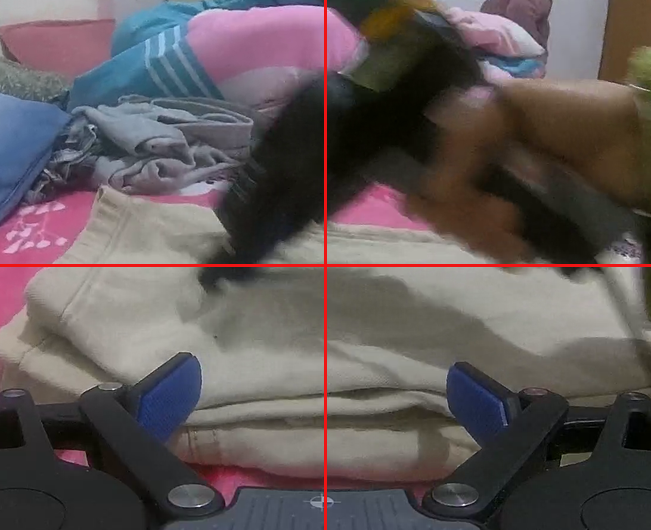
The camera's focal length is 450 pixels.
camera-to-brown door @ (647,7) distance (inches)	69
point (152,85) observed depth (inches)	24
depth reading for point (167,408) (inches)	4
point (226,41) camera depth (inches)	24
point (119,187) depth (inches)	16
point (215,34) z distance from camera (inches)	24
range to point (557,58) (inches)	93
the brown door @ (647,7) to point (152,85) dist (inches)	106
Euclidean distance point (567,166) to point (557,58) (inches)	115
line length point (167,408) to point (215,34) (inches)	25
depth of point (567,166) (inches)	6
